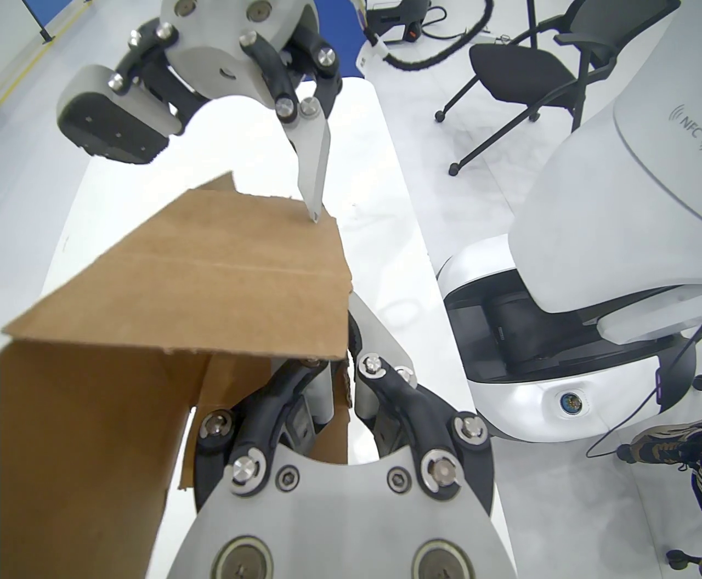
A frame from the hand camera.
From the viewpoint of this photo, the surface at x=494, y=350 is 74.5 cm away.
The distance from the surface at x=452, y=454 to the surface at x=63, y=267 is 57.4 cm.
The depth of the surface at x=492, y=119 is 153.2 cm.
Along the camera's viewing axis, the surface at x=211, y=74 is 13.2 cm out.
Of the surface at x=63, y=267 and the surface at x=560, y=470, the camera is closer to the surface at x=63, y=267.
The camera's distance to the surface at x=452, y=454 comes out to 6.2 cm.
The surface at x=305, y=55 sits 12.4 cm from the camera.
